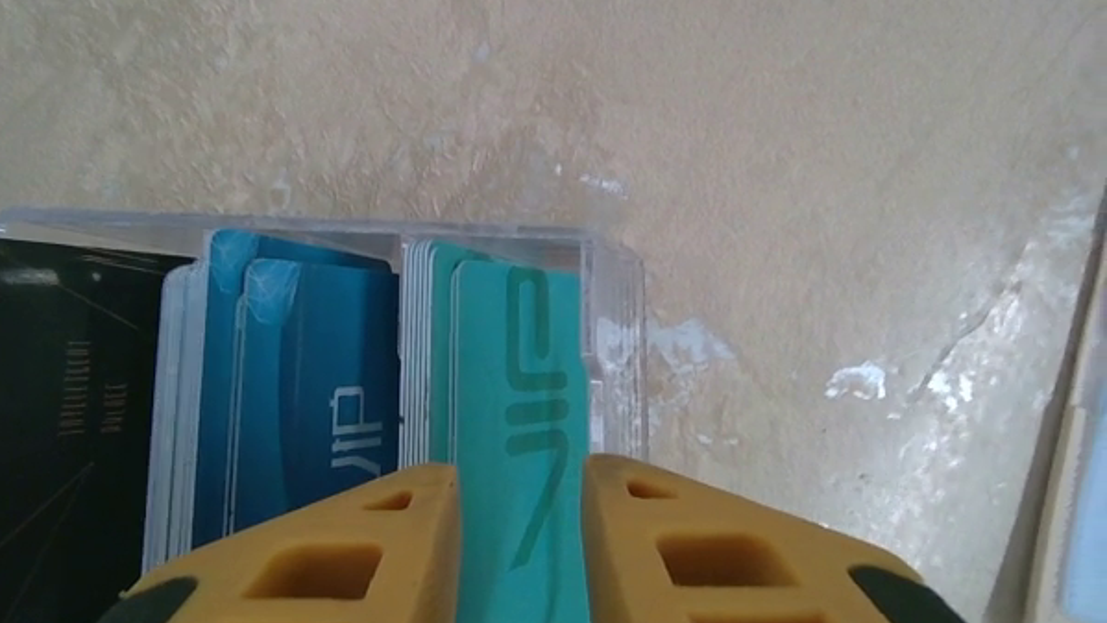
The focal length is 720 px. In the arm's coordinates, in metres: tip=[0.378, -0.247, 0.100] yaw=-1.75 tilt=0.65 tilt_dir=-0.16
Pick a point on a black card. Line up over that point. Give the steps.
Black card: at (36, 415)
Going straight down, the gripper lands at: (517, 449)
Error right in the image ≈ -0.073 m
Error up in the image ≈ 0.008 m
Image right, in the arm's axes = (cos(yaw), sin(yaw)) = (cos(-1.75), sin(-1.75)) = (-0.178, -0.984)
Image up, in the arm's axes = (-sin(yaw), cos(yaw)) = (0.984, -0.178)
Move = error right × image right + error up × image up = -0.073 × (-0.178, -0.984) + 0.008 × (0.984, -0.178) = (0.021, 0.070) m
Target = tip + move = (0.378, -0.247) + (0.021, 0.070) = (0.399, -0.177) m
Length of the move = √(0.021² + 0.070²) = 0.073 m
Already lined up (within 0.02 m)? 0.073 ≥ 0.02, so no
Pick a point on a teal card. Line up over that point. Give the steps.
Teal card: at (516, 341)
Going straight down, the gripper lands at: (517, 449)
Error right in the image ≈ -0.001 m
Error up in the image ≈ 0.021 m
Image right, in the arm's axes = (cos(yaw), sin(yaw)) = (cos(-1.75), sin(-1.75)) = (-0.178, -0.984)
Image up, in the arm's axes = (-sin(yaw), cos(yaw)) = (0.984, -0.178)
Move = error right × image right + error up × image up = -0.001 × (-0.178, -0.984) + 0.021 × (0.984, -0.178) = (0.021, -0.003) m
Target = tip + move = (0.378, -0.247) + (0.021, -0.003) = (0.399, -0.250) m
Length of the move = √(0.021² + (-0.003)²) = 0.021 m
Already lined up (within 0.02 m)? 0.021 ≥ 0.02, so no
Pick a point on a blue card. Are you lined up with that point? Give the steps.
Blue card: at (294, 378)
Going straight down, the gripper lands at: (517, 449)
Error right in the image ≈ -0.037 m
Error up in the image ≈ 0.014 m
Image right, in the arm's axes = (cos(yaw), sin(yaw)) = (cos(-1.75), sin(-1.75)) = (-0.178, -0.984)
Image up, in the arm's axes = (-sin(yaw), cos(yaw)) = (0.984, -0.178)
Move = error right × image right + error up × image up = -0.037 × (-0.178, -0.984) + 0.014 × (0.984, -0.178) = (0.020, 0.034) m
Target = tip + move = (0.378, -0.247) + (0.020, 0.034) = (0.398, -0.213) m
Length of the move = √(0.020² + 0.034²) = 0.039 m
Lined up (within 0.02 m)? 0.039 ≥ 0.02, so no
